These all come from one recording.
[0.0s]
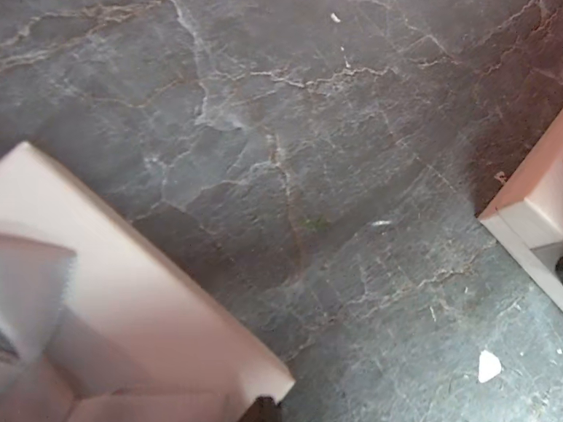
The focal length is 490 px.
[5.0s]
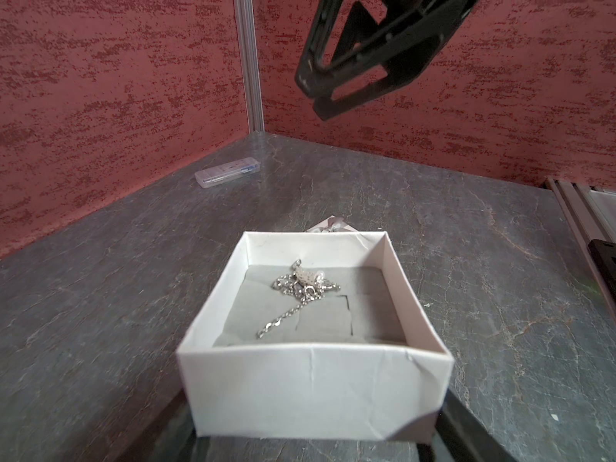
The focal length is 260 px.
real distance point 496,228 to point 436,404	43.7cm
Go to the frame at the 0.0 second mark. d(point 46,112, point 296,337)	9.0cm
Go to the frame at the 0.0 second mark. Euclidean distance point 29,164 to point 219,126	5.3cm
